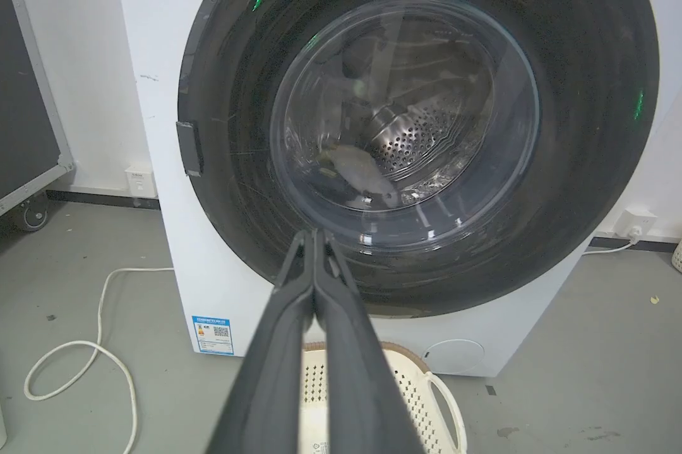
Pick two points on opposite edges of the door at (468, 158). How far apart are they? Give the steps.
True size ~ 48.9 cm
Edge pixels: (183, 158), (639, 158)
Size in the image = 639 - 183 = 456 px
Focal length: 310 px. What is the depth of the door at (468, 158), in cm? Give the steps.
Distance from the camera = focal length * true size / size in the image = 310 * 48.9 / 456 = 33.2 cm
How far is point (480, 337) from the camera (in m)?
0.543
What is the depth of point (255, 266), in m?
0.430
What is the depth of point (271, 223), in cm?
41.0
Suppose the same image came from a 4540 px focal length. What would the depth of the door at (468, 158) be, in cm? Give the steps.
Distance from the camera = focal length * true size / size in the image = 4540 * 48.9 / 456 = 486.9 cm
